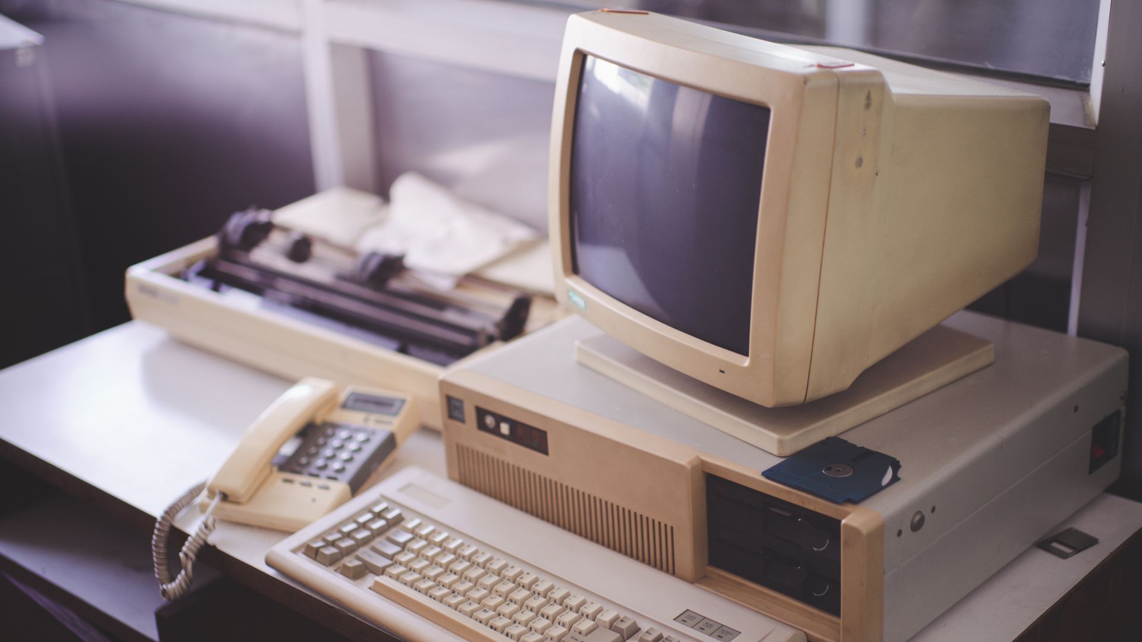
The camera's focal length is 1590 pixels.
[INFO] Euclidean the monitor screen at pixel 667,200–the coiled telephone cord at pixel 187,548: 0.53 meters
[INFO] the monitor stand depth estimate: 1.28 meters
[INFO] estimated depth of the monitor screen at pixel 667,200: 1.28 meters
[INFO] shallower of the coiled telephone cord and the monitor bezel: The monitor bezel
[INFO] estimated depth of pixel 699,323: 1.30 meters
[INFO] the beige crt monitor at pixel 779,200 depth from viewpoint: 1.16 meters
